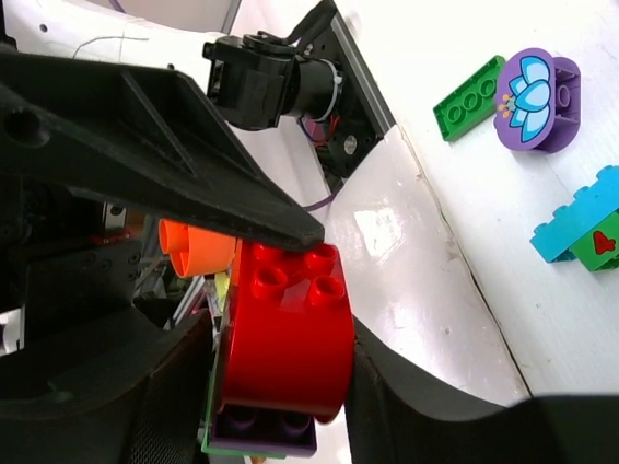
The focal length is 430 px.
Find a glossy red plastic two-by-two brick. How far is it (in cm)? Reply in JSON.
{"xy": [287, 347], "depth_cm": 10.8}
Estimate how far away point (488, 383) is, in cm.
34.0
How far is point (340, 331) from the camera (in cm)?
11.2
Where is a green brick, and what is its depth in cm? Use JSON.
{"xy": [469, 104], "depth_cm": 33.5}
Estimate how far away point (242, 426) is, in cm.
11.8
